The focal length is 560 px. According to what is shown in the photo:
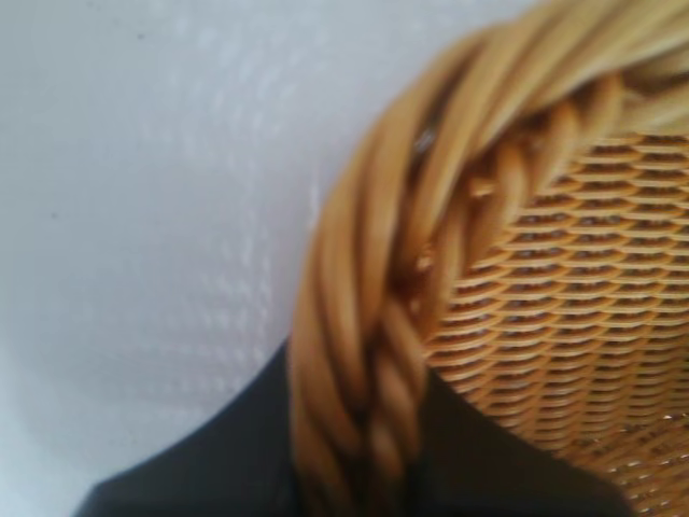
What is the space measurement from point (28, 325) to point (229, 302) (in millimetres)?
49

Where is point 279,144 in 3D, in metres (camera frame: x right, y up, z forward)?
(-0.018, 0.025, 0.142)

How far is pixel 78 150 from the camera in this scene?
12.7 cm

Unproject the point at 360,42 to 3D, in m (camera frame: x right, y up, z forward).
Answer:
(0.002, 0.050, 0.139)

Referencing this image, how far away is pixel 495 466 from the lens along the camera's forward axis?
0.06 metres

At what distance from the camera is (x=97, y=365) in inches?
5.89

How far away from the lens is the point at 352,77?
0.14 meters

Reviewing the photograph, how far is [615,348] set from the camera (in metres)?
0.20

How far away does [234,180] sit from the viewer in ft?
0.47

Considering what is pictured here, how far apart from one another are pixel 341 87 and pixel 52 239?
79mm

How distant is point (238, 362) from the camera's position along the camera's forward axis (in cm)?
16.5

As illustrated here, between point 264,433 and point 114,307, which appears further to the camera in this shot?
point 114,307

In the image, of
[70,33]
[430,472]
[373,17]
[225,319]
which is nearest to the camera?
[430,472]

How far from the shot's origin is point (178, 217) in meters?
0.14

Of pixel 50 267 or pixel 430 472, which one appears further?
pixel 50 267

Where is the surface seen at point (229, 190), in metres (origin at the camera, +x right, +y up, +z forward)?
(-0.031, 0.014, 0.143)

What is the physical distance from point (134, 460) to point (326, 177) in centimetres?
10.2

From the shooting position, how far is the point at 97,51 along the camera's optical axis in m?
0.12

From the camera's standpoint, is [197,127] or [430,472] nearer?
[430,472]

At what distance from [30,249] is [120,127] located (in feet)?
0.12

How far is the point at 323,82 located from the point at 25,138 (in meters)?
0.07

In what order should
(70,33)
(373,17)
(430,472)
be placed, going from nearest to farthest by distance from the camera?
(430,472)
(70,33)
(373,17)
